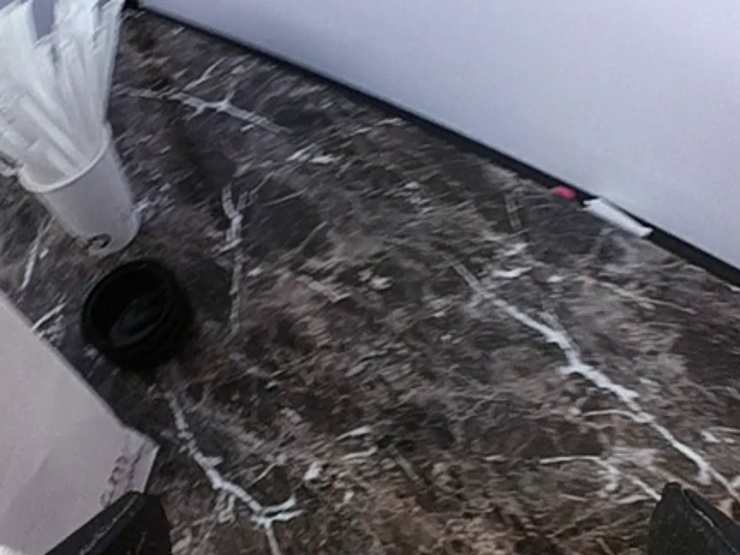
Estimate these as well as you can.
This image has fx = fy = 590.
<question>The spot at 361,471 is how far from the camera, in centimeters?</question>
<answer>Roughly 39.6cm.</answer>
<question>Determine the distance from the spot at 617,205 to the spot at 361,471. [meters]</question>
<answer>It's about 0.337m.</answer>
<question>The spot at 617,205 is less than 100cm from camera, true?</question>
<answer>yes</answer>
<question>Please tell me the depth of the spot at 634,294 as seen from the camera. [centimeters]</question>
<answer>45.0cm or so.</answer>
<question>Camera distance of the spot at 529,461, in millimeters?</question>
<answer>I'd estimate 386mm.</answer>
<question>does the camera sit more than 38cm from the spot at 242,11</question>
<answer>yes</answer>
